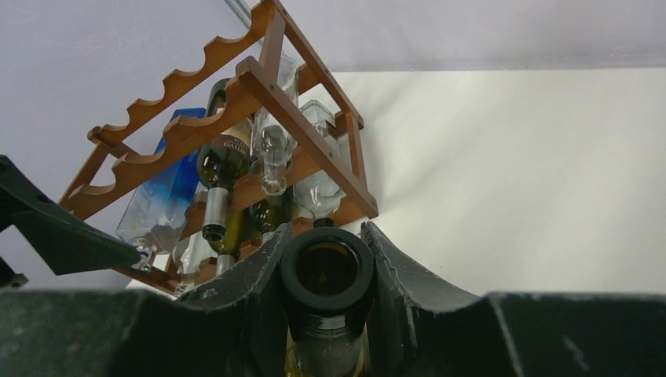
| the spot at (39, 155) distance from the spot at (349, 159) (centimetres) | 62 |
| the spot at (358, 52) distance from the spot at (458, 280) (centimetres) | 53 |
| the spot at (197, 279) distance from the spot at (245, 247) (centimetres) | 13 |
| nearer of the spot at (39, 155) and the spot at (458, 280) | spot at (458, 280) |
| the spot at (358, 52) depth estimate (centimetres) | 72 |
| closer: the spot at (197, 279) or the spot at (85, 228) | spot at (85, 228) |
